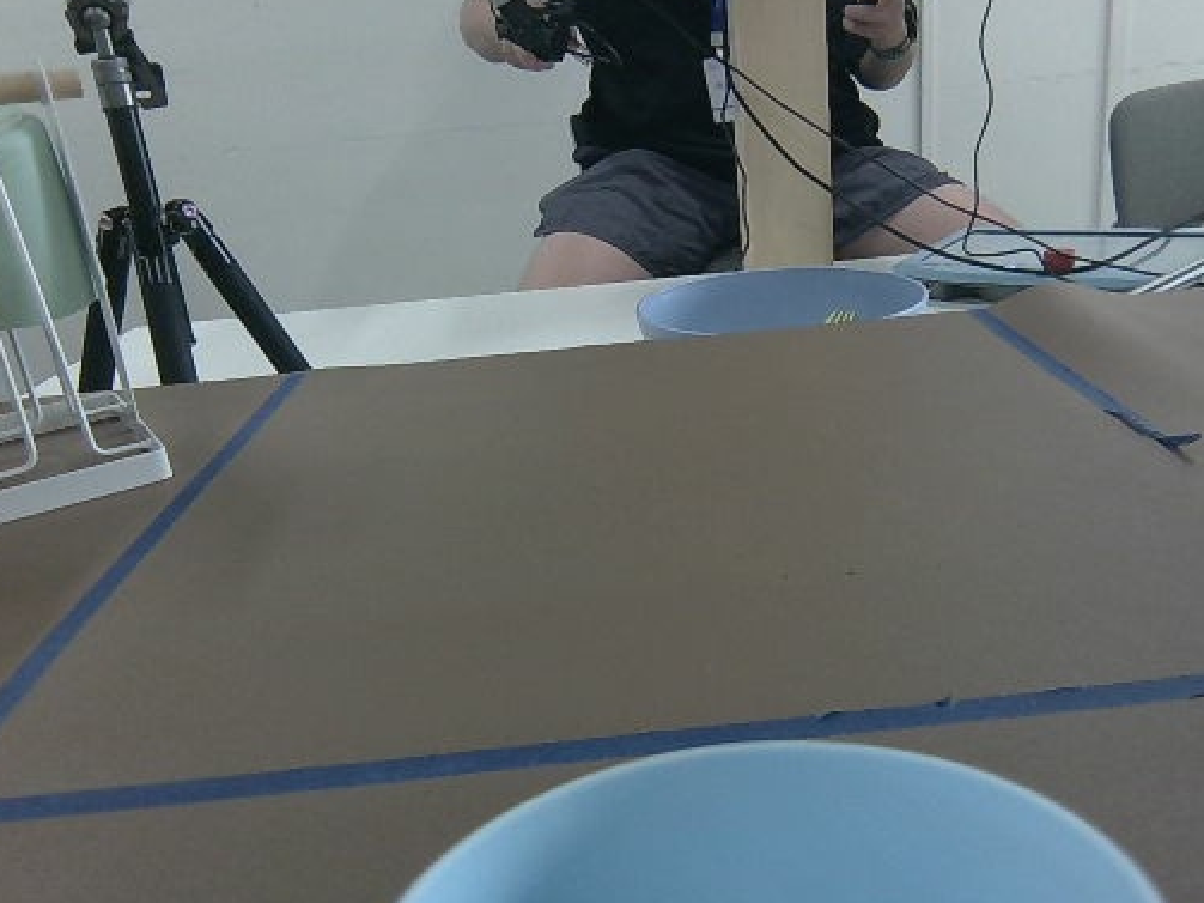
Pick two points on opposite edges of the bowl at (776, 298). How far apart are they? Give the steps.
Physical span: about 19.7 cm
Edge pixels: (637, 311), (920, 285)
Apparent span = sqrt((920 - 637)^2 + (311 - 285)^2) = 284 px
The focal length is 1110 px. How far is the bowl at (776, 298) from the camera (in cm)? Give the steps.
Depth = focal length * physical span / apparent span = 1110 * 19.7 / 284 = 77.0 cm
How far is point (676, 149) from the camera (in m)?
1.477
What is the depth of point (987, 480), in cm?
42.3
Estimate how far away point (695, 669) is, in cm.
31.5
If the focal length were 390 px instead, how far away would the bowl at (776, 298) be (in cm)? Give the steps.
Depth = focal length * physical span / apparent span = 390 * 19.7 / 284 = 27.1 cm
